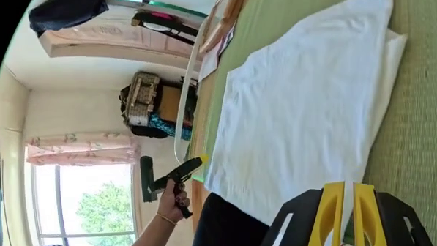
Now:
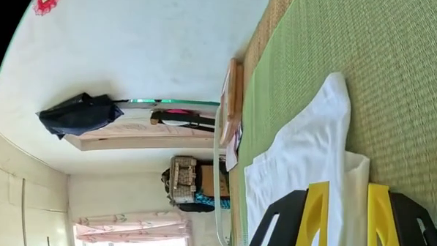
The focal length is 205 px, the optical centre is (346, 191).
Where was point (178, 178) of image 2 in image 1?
[138, 95]
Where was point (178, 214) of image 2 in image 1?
[129, 137]
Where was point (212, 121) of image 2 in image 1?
[194, 32]
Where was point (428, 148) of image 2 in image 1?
out of view
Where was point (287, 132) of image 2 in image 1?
[311, 18]
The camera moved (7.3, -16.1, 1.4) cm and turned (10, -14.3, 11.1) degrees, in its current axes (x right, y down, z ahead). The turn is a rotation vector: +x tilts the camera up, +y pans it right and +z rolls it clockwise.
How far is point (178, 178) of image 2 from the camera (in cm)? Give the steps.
In image 1: (138, 95)
Lens distortion: too large to triangulate
Estimated depth: about 193.7 cm
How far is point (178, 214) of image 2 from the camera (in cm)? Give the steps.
In image 1: (129, 137)
Lens distortion: too large to triangulate
Estimated depth: about 239.9 cm
